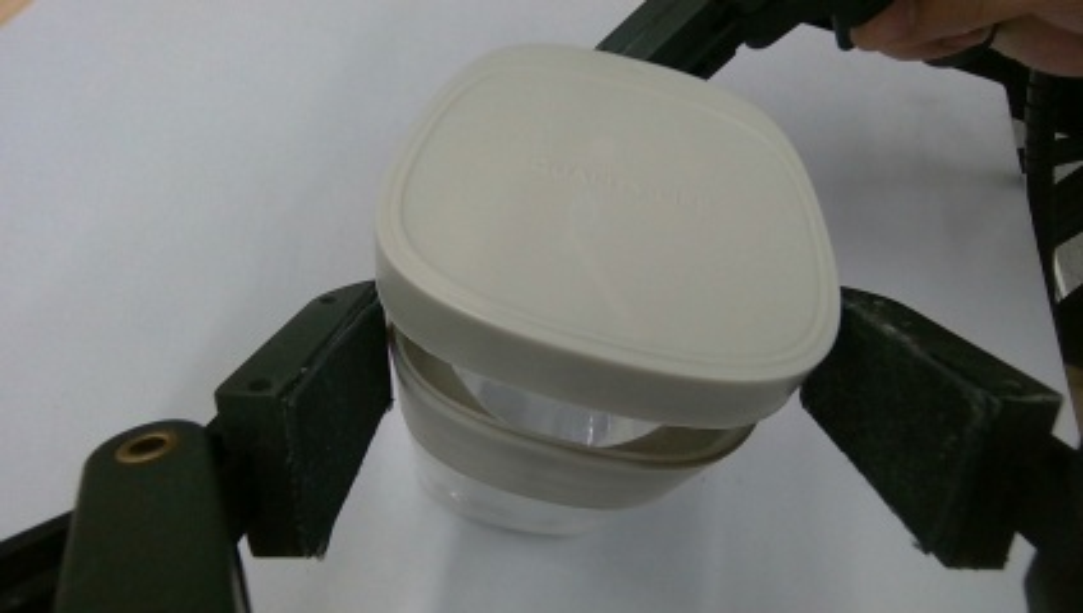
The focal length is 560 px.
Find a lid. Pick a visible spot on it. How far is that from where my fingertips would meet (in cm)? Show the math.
Where the fingertips would meet: pixel (591, 316), depth ≈ 11.2 cm
Lid: pixel (606, 261), depth ≈ 7.8 cm
Forward = object depth - fingertip depth = 7.8 - 11.2 = -3.4 cm
Right of the fingertips ≈ -0.1 cm
Down from the fingertips ≈ -0.8 cm
Distance = √(forward² + right² + down²) = √((-3.4)² + (-0.1)² + (-0.8)²) = 3.5 cm
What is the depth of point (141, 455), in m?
0.065
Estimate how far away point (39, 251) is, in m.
0.206
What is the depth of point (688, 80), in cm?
10.9
